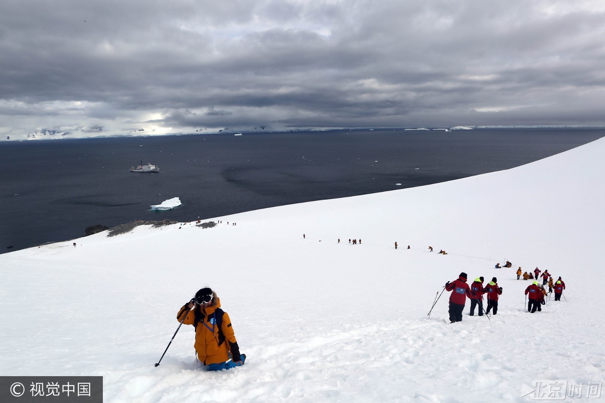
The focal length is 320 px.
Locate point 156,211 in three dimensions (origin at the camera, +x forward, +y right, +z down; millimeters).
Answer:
(64250, -29658, 2033)

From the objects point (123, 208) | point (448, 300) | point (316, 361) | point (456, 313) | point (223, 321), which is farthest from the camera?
point (123, 208)

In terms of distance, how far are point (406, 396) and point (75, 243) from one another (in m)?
41.6

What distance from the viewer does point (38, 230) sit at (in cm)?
5328

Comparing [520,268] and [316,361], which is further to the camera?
[520,268]

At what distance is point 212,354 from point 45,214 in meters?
75.8

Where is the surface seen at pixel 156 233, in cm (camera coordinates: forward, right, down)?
(3769, -1735, 376)

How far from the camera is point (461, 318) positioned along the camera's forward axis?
32.6ft

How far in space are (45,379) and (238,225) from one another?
112 feet

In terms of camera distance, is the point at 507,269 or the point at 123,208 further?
the point at 123,208

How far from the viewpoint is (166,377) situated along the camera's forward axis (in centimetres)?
534

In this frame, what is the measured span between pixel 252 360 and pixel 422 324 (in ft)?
18.3

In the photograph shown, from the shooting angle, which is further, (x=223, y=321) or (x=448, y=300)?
(x=448, y=300)

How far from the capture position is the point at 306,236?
3356cm

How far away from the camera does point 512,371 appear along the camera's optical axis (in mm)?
5910

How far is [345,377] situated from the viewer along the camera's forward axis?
18.9 ft

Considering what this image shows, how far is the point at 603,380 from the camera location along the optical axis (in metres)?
5.41

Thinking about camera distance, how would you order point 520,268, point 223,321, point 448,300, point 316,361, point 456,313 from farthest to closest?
point 520,268 → point 448,300 → point 456,313 → point 316,361 → point 223,321

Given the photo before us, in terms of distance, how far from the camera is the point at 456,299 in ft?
31.6

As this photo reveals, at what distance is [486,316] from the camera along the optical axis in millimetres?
10492

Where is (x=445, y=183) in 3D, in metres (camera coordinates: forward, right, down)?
(55.66, 25.23, -3.22)

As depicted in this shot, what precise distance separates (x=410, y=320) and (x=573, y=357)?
417 cm

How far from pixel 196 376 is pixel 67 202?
85451 mm
